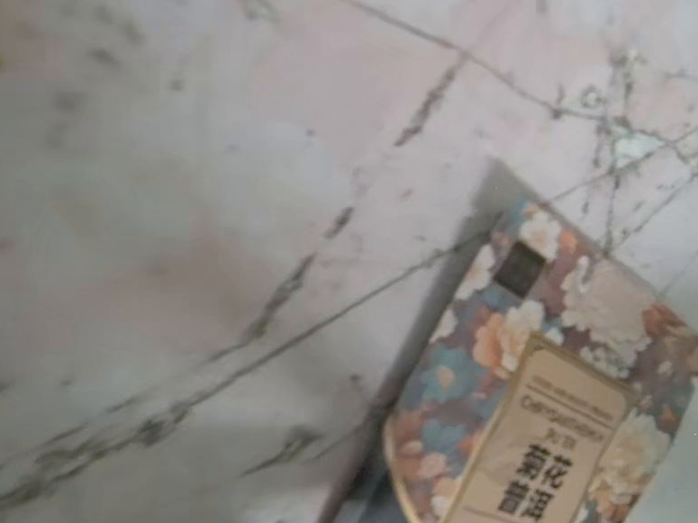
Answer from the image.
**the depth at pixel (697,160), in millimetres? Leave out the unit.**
132

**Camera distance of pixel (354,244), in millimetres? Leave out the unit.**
100

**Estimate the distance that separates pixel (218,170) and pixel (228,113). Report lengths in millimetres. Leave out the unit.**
8

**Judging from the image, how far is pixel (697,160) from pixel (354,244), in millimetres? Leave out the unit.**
85

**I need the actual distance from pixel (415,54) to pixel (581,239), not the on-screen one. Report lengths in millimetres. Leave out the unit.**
51

